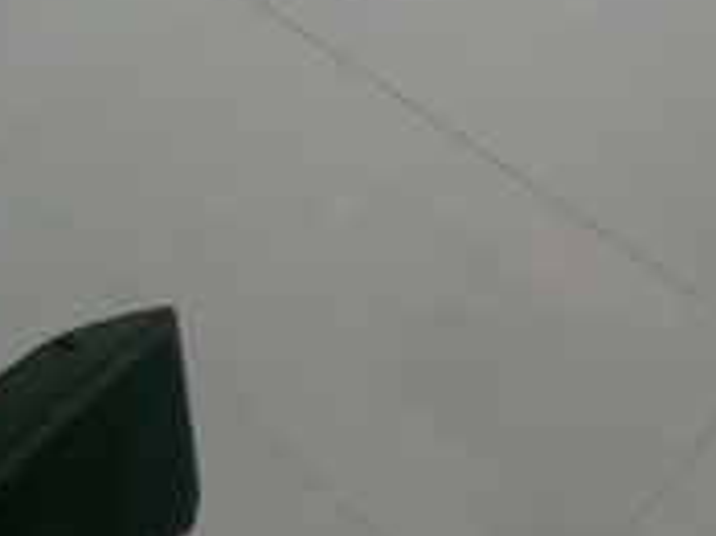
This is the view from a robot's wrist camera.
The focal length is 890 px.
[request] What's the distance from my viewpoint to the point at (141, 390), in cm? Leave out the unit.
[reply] 8.6
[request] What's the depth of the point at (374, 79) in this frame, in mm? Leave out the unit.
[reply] 271
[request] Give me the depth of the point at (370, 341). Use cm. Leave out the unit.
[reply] 22.4
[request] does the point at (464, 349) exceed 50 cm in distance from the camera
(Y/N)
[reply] N
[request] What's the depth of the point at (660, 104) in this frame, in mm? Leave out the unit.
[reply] 235
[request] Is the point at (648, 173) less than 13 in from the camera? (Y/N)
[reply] Y
